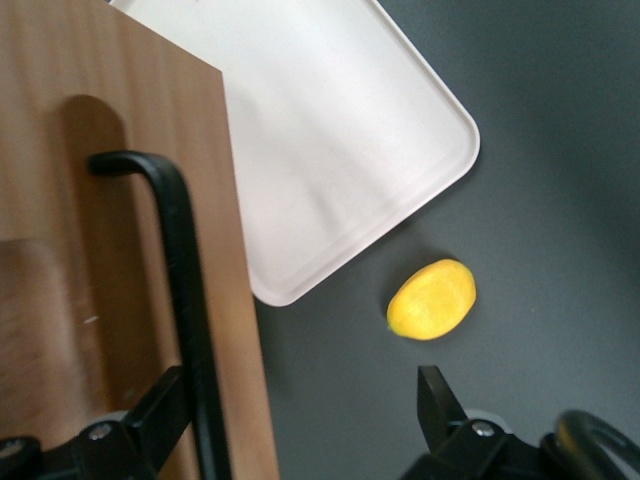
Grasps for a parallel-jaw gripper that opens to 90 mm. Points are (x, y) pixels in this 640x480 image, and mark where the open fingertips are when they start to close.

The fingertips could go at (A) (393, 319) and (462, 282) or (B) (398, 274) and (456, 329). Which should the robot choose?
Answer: B

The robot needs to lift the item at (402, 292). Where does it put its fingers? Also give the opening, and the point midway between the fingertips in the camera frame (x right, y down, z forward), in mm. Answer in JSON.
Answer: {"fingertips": [[402, 268], [461, 327]], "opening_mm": 75, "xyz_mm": [97, 52, 350]}

